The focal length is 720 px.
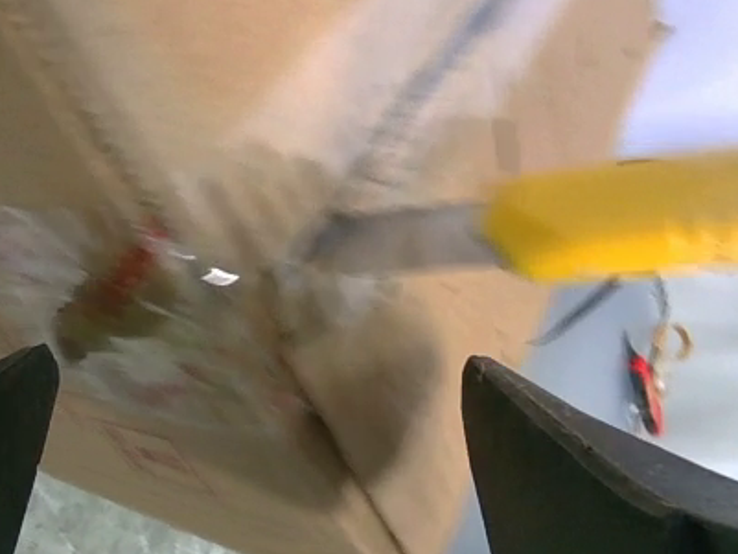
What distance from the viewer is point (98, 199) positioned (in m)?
0.099

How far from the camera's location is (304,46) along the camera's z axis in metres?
0.124

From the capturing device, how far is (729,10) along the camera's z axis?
29.09 inches

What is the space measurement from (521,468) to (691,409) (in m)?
1.378

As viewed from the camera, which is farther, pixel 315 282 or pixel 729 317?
pixel 729 317

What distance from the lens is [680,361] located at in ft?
4.147

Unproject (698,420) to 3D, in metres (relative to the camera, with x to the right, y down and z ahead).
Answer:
(0.595, 0.262, 1.379)

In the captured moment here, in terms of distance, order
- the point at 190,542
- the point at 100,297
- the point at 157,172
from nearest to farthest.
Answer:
the point at 157,172, the point at 100,297, the point at 190,542

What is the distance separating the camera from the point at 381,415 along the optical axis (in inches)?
5.74

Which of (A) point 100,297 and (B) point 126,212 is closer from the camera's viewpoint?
(B) point 126,212

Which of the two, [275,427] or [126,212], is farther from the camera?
[275,427]

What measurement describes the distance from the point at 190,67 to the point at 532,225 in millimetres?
55

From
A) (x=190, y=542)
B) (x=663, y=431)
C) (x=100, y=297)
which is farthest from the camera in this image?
(x=663, y=431)

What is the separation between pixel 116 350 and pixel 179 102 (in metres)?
0.054

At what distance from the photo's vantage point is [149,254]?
0.104 meters

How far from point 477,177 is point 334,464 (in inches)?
3.24

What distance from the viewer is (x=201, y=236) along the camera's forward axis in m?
0.105

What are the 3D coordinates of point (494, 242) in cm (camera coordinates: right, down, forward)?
(1.8, -0.5, 11.0)

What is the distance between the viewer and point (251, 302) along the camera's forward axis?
0.373ft

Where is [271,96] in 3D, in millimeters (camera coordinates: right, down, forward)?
(-16, -29, 116)

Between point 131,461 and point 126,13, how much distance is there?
0.399 feet

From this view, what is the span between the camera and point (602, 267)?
0.105m
